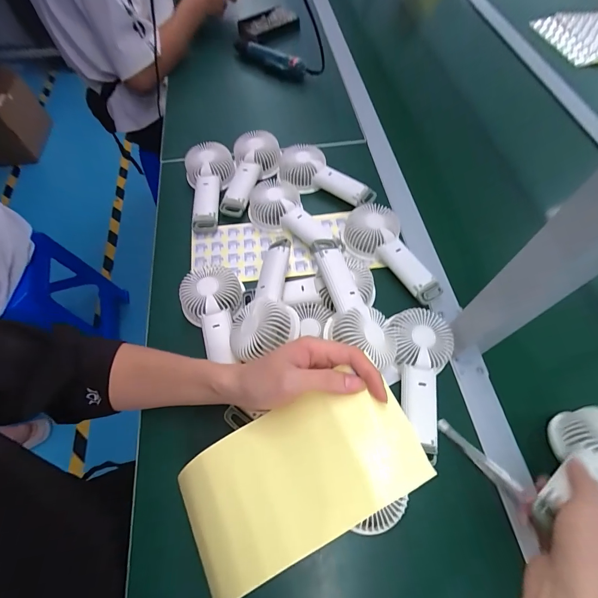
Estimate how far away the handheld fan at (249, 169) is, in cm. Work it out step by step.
Endpoints: (260, 130), (239, 217)
Physical size ≈ 15.8 cm
Apparent size = √((260 - 239)² + (217 - 130)²) = 89 px
Focal length ≈ 330 px
Distance from the camera = focal length × physical size / apparent size = 330 × 15.8 / 89 = 58.6 cm
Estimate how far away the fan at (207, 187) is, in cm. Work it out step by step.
Endpoints: (203, 142), (214, 230)
Physical size ≈ 15.2 cm
Apparent size = √((214 - 203)² + (230 - 142)²) = 89 px
Distance from the camera = focal length × physical size / apparent size = 330 × 15.2 / 89 = 56.4 cm
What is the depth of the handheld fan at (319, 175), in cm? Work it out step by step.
Endpoints: (283, 149), (357, 206)
Physical size ≈ 16.3 cm
Apparent size = √((357 - 283)² + (206 - 149)²) = 93 px
Distance from the camera = focal length × physical size / apparent size = 330 × 16.3 / 93 = 57.8 cm
